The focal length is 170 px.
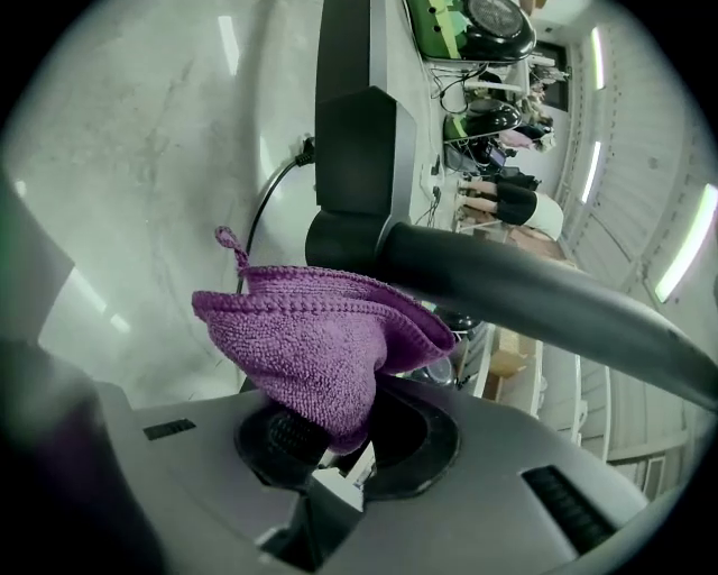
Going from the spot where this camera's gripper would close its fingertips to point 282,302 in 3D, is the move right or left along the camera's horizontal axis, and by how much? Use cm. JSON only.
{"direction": "left", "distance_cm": 2.2}

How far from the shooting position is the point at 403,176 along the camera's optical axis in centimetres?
9.7

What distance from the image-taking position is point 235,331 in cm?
5.7

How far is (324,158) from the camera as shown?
0.349 feet

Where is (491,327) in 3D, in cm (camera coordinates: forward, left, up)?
(106.7, -103.8, -29.7)

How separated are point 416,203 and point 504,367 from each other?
125.2 centimetres

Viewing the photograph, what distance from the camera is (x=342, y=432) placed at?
0.06m

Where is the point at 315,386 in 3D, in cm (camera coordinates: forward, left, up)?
(6.3, 1.6, -4.0)

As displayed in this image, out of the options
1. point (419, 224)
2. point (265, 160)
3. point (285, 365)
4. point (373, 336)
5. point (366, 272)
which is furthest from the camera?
point (419, 224)

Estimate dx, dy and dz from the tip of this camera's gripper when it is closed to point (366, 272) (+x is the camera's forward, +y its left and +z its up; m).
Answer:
(0.001, -0.014, 0.063)

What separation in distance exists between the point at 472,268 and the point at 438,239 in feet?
0.09

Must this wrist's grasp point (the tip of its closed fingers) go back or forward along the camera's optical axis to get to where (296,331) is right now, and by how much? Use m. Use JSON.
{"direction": "back", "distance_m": 0.041}

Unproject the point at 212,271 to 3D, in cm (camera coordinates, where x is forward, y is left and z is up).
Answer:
(13.9, 14.0, 1.7)

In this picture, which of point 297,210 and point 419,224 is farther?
point 419,224

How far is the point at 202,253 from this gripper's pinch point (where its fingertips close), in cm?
16.2

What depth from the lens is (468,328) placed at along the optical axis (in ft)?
2.68

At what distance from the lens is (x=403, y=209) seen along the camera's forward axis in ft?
0.36

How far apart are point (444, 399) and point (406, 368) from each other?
3.8 centimetres

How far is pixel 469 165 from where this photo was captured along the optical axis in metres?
0.72

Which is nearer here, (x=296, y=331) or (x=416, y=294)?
(x=296, y=331)

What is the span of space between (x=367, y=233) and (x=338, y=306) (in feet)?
0.17

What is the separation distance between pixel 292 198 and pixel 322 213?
96 mm

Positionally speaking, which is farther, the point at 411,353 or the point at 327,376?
the point at 411,353

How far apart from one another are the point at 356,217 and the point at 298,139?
156 millimetres

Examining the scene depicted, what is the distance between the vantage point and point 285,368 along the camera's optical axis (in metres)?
0.06

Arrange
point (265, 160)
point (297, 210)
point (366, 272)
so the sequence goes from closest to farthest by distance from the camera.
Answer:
point (366, 272) < point (265, 160) < point (297, 210)

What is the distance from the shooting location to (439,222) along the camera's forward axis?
1049 mm
